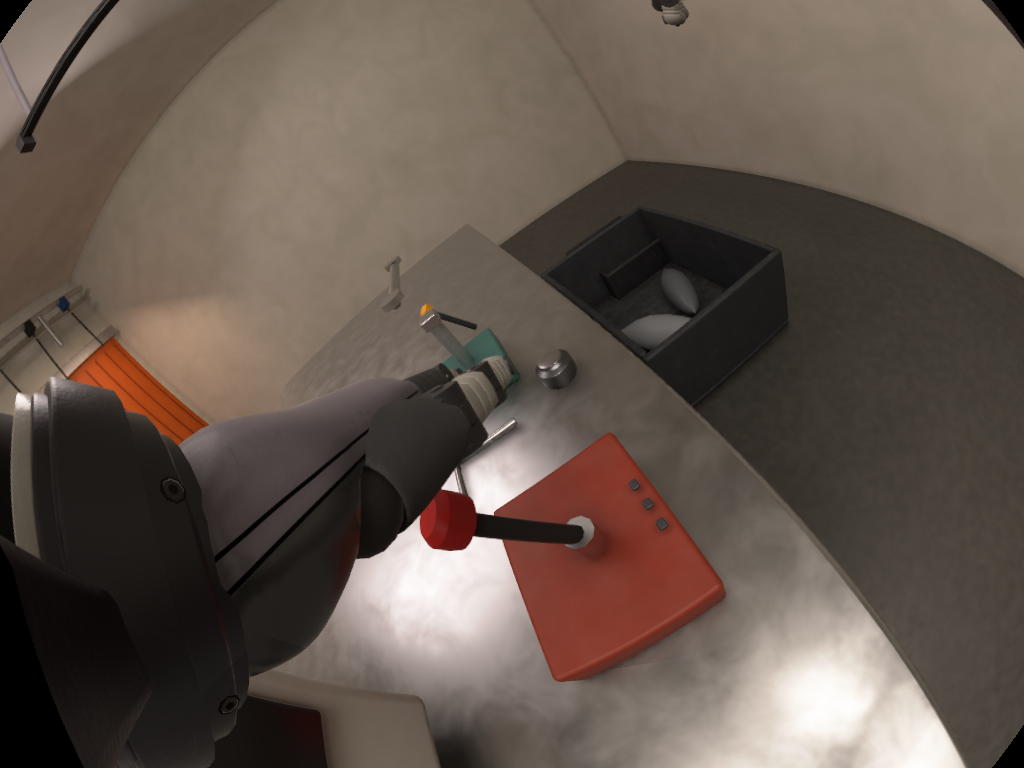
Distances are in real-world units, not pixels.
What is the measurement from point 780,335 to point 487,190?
3.00m

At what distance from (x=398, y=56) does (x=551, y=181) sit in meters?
2.02

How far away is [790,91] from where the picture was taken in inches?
47.87

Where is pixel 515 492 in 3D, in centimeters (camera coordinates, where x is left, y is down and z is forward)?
(-0.4, 13.5, 44.7)

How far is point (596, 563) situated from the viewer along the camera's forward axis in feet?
0.90

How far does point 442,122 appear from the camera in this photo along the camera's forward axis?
281.8 cm

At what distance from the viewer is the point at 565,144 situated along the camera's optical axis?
3.23 metres

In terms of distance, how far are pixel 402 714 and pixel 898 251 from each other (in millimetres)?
2326

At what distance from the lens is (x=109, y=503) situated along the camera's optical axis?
0.066 feet

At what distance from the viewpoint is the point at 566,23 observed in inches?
88.42

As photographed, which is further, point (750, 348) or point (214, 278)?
point (214, 278)

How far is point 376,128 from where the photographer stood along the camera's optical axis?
267.3 cm

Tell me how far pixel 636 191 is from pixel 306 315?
3.42m

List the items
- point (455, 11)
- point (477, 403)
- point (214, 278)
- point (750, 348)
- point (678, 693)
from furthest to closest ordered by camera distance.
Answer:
point (214, 278), point (455, 11), point (750, 348), point (678, 693), point (477, 403)

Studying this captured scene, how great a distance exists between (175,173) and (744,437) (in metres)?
4.78

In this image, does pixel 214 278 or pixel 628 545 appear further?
pixel 214 278

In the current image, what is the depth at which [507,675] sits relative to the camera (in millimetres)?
291

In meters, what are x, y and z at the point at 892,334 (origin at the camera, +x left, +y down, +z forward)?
(-1.492, -0.194, 0.893)

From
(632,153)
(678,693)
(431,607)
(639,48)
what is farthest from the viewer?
(632,153)

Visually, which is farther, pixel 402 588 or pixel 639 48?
pixel 639 48

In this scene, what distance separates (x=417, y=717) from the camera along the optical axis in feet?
0.76

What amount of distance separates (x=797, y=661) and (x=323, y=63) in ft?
13.64

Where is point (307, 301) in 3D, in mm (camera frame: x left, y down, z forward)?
(2093, -844, 3335)
